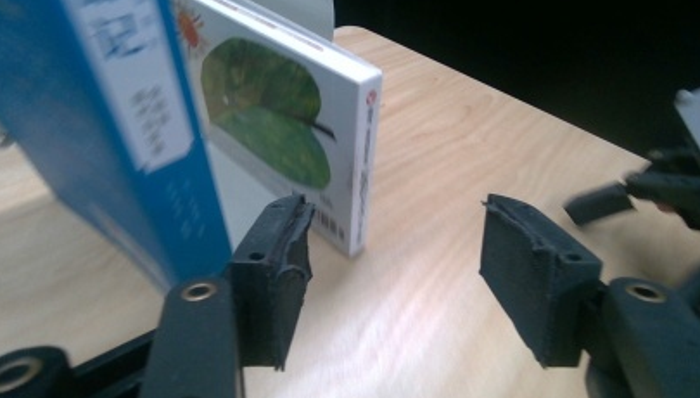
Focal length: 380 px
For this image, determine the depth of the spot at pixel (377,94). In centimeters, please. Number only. 18.0
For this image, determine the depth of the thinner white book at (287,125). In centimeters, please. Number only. 22.5
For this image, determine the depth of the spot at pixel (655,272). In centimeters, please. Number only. 26.6
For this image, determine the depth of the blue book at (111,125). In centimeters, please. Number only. 10.9
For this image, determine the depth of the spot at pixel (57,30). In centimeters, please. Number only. 9.0
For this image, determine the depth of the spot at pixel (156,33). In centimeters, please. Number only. 10.3
